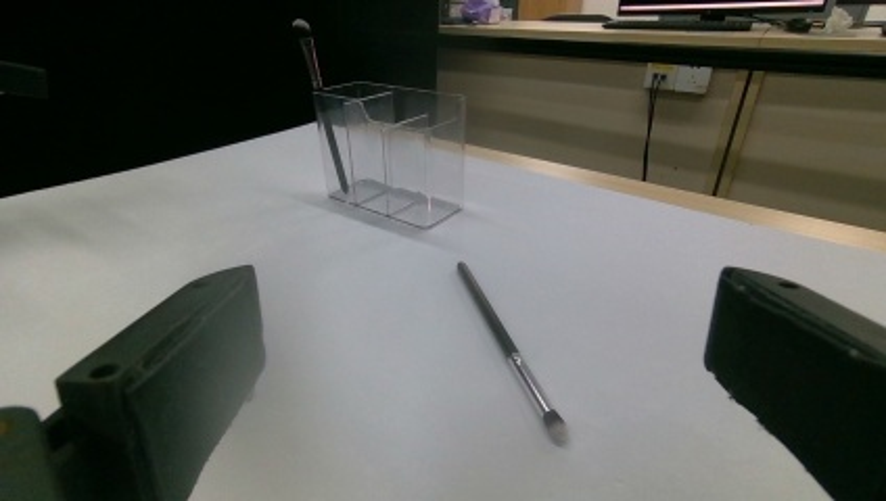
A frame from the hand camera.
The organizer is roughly 13.0 cm across.
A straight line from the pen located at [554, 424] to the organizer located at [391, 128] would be 24.7 cm long.
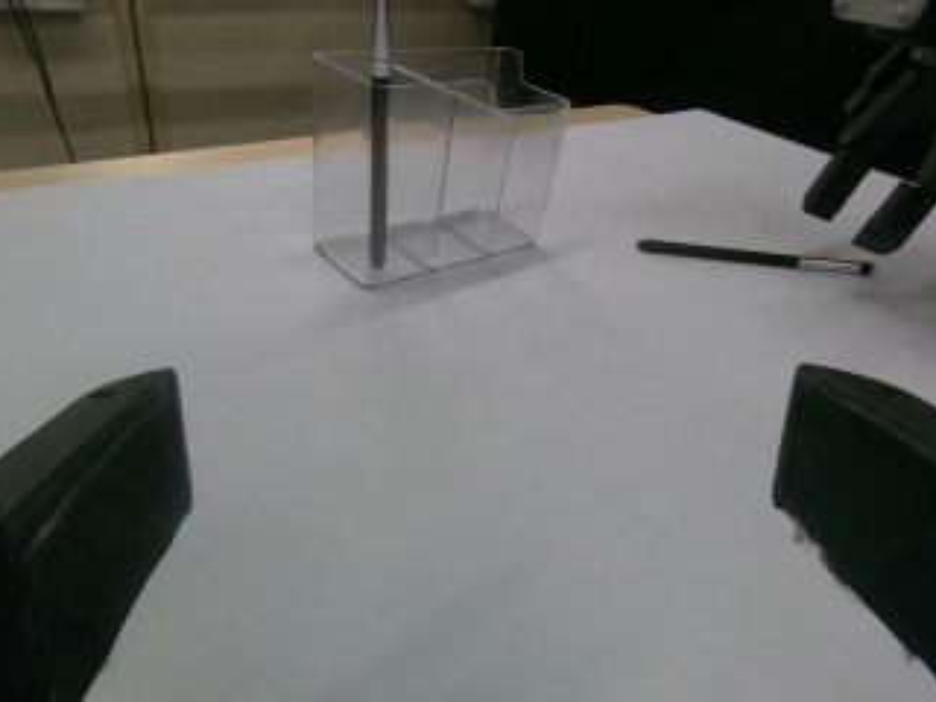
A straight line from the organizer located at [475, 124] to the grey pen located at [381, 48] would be 6.5 cm long.
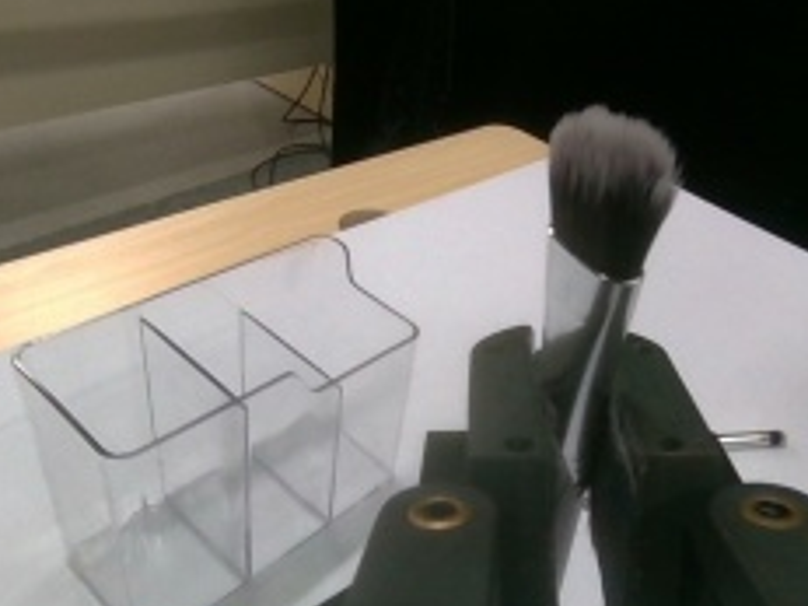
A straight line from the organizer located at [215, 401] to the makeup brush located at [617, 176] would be 20.2 cm long.
